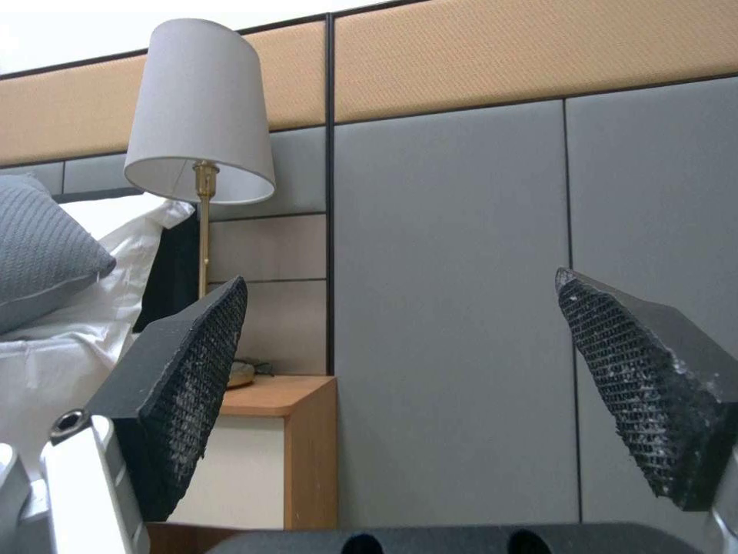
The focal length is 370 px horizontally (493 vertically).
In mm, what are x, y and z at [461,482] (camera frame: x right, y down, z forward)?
(199, 331, 803)

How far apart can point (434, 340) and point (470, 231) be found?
200 mm

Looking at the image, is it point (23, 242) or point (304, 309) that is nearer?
point (23, 242)

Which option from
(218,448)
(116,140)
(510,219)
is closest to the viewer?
(218,448)

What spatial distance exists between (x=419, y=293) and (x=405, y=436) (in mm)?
241

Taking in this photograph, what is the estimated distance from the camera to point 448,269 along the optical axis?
839 mm

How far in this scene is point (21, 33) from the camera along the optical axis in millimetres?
1141

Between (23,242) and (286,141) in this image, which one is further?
(286,141)

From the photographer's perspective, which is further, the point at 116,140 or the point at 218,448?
the point at 116,140

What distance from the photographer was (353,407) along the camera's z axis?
0.861m

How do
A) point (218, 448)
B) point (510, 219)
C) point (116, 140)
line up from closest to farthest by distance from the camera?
point (218, 448)
point (510, 219)
point (116, 140)

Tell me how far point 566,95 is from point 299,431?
76.3cm

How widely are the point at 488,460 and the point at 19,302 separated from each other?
90.1 centimetres

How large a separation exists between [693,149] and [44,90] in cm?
168.4

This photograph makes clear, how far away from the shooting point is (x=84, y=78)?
3.565ft

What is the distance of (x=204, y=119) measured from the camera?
71.6cm

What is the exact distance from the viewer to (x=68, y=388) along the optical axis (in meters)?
0.641

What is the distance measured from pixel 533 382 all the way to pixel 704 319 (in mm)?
331

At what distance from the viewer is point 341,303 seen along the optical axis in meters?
0.884

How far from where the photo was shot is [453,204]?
84.7 cm

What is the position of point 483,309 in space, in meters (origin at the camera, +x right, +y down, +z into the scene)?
(0.250, 0.053, 0.817)

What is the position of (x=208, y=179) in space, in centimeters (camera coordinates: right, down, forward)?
(-34.1, -15.5, 79.0)

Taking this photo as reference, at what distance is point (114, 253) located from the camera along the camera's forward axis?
80.0 cm
